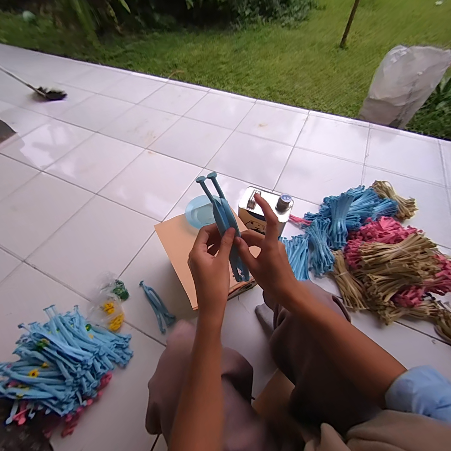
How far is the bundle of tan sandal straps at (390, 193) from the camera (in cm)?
93.7
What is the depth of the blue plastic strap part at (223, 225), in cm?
30.3
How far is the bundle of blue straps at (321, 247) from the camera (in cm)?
79.6
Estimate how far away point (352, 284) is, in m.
0.726
